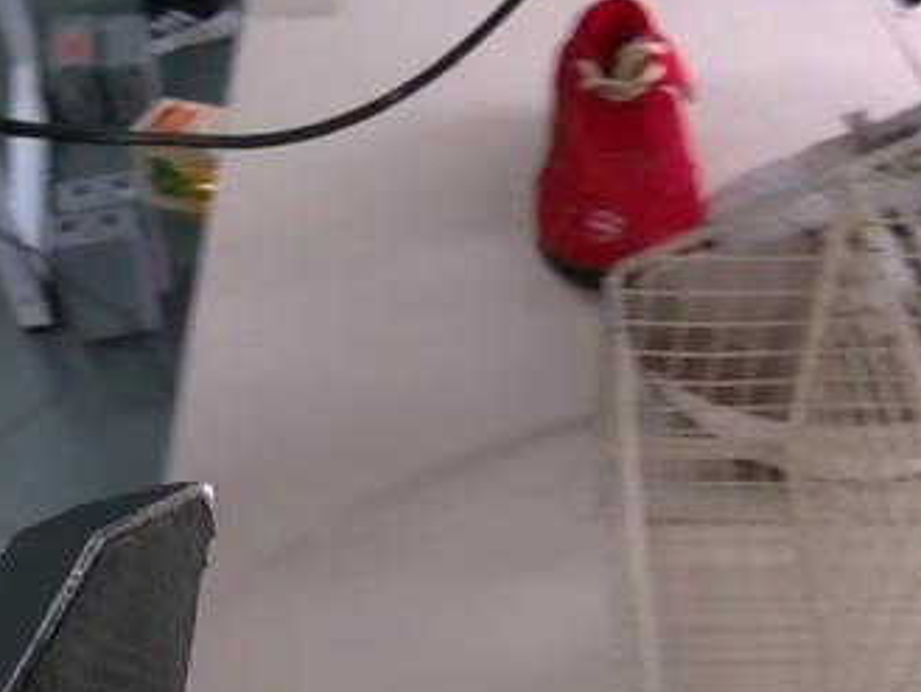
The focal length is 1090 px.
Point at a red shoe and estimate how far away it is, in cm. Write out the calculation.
Location: (617, 180)
Opposite edges: (552, 141), (687, 141)
Size in pixels = 687 - 552 = 135 px
Real size: about 5.9 cm
Distance from the camera = focal length * real size / size in pixels = 1090 * 5.9 / 135 = 47.6 cm
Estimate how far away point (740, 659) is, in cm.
36.0
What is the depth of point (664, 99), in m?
0.484
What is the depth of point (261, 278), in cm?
48.7
